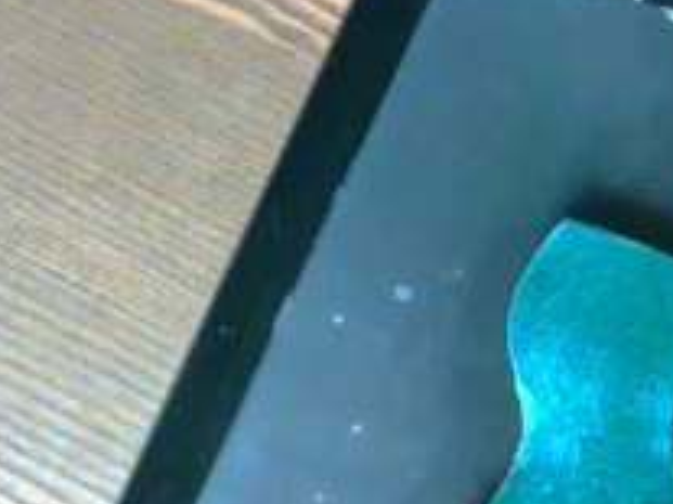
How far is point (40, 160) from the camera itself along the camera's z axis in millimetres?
403

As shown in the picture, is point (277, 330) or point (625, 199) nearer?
point (625, 199)

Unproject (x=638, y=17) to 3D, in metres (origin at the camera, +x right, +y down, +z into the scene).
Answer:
(0.103, -0.081, 0.351)

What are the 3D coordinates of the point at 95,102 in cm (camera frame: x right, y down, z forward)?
(-7.9, -5.1, 40.0)

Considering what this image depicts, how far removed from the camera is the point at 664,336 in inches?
12.21

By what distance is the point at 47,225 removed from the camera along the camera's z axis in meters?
0.399

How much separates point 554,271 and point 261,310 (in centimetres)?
9.8

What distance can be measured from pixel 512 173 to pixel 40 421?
18.0cm

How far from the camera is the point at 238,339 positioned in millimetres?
355

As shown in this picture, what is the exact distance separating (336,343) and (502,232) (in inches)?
2.62

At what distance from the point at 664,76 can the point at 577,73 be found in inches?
1.18

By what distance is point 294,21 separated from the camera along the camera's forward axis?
15.15 inches

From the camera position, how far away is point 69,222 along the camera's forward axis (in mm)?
397

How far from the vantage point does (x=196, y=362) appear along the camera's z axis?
13.32 inches

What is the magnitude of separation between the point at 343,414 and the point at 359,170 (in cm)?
8.2

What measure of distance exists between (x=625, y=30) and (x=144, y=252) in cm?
18.1

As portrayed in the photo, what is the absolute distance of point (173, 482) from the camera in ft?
1.164

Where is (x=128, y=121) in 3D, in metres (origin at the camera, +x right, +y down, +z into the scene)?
(-0.068, -0.045, 0.396)

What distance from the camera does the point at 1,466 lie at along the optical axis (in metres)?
0.393
